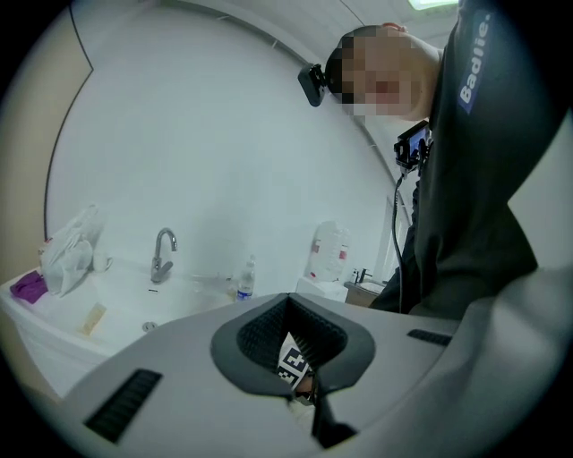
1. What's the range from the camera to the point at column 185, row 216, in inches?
22.4 inches.
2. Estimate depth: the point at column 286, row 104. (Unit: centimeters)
82.0 centimeters.
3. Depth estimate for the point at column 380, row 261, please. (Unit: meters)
2.263 meters.
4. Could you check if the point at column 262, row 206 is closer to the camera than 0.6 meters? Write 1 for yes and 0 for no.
0
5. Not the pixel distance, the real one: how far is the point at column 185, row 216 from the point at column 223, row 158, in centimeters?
36.3 centimeters.
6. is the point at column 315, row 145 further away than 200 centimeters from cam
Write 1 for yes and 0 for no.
0
